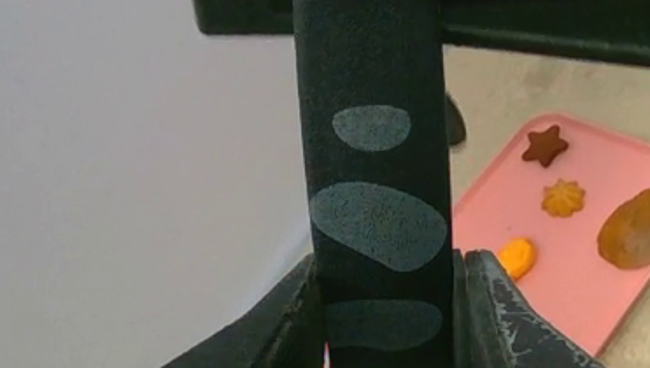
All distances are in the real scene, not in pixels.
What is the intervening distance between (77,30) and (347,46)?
1.993 feet

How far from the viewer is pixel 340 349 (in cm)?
13.5

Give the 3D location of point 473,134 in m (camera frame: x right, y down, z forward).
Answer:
(0.168, -0.056, 0.830)

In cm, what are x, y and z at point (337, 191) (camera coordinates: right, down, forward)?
(0.2, 0.1, 12.4)

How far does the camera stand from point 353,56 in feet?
0.38

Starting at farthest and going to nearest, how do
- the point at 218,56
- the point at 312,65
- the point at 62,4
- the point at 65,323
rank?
1. the point at 218,56
2. the point at 65,323
3. the point at 62,4
4. the point at 312,65

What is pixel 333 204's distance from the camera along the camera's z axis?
125 millimetres

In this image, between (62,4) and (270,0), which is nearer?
(270,0)

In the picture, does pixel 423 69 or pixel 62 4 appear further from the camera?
pixel 62 4

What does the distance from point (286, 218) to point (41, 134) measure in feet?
0.93

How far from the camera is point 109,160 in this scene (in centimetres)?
71.3

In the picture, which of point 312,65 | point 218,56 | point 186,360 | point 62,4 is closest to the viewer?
point 186,360

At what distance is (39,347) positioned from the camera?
700 millimetres

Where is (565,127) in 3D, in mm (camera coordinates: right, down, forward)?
(252, -60, 762)

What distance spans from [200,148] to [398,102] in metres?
0.67

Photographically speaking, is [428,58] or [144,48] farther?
[144,48]

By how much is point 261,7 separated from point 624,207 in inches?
24.03

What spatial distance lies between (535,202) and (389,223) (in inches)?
24.81

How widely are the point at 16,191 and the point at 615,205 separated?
0.52 metres

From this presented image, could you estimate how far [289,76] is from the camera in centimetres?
83.0

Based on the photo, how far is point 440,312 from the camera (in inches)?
5.17

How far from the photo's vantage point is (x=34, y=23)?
648 millimetres

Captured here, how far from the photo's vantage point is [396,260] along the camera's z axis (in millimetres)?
128
